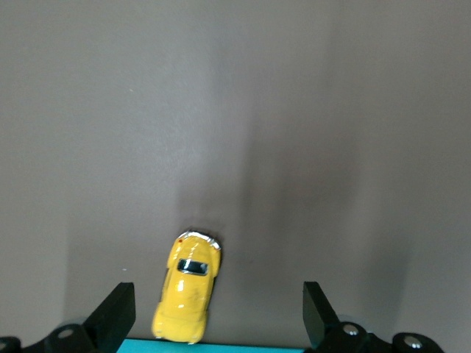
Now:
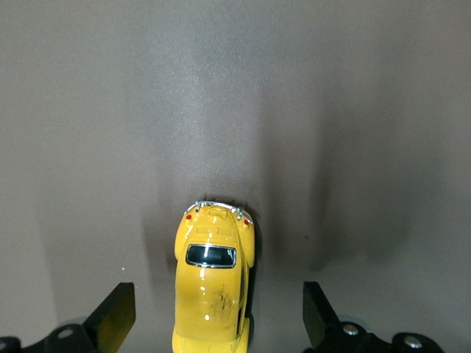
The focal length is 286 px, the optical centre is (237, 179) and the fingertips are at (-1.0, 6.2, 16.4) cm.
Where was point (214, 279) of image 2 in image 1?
[192, 282]
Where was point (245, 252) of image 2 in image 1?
[213, 267]
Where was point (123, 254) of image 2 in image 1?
[126, 259]
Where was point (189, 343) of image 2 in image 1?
[169, 321]
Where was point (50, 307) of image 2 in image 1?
[61, 299]
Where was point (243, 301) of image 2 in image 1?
[209, 296]
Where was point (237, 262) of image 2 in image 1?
[208, 273]
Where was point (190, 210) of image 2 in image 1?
[181, 237]
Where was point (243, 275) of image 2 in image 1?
[210, 281]
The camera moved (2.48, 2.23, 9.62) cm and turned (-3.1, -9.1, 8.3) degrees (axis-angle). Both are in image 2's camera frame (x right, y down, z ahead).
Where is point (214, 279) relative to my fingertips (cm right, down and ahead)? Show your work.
In image 1: (192, 282)
Lens distortion: small
Corrected for the turn = (192, 282) rotated by (3.1, 9.1, -8.3) degrees = (252, 266)
Disparity in x = 252 - 214 = 38 px
Pixels from centre = 252 - 237 = 15 px
Depth = (focal length · move right - pixels from centre · move ahead) / disparity = (286 · 2.48 - 15 · 9.62) / 38 = (709.28 - 144.3) / 38 = 564.98 / 38 = 14.9 cm
Right of the camera = (x - centre x) · depth / focal length = (214 - 237) · 14.9 / 286 = -1.2 cm
Down from the camera = (y - centre y) · depth / focal length = (279 - 179) · 14.9 / 286 = 5.2 cm
Offset = (right, down, depth) - fingertips = (-1.2, 5.2, 14.9) - (-1.0, 6.2, 16.4) = (-0.2, -1.0, -1.5) cm
Would closing now pinch that exact spot? maybe
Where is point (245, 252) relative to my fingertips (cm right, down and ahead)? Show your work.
In image 1: (213, 267)
Lens distortion: small
Corrected for the turn = (213, 267) rotated by (3.1, 9.1, -8.3) degrees = (270, 250)
Disparity in x = 270 - 245 = 25 px
Pixels from centre = 270 - 237 = 33 px
Depth = (focal length · move right - pixels from centre · move ahead) / disparity = (286 · 2.48 - 33 · 9.62) / 25 = (709.28 - 317.46) / 25 = 391.82 / 25 = 15.7 cm
Right of the camera = (x - centre x) · depth / focal length = (245 - 237) · 15.7 / 286 = 0.4 cm
Down from the camera = (y - centre y) · depth / focal length = (252 - 179) · 15.7 / 286 = 4.0 cm
Offset = (right, down, depth) - fingertips = (0.4, 4.0, 15.7) - (-1.0, 6.2, 16.4) = (1.4, -2.2, -0.7) cm
Would closing now pinch that exact spot? no
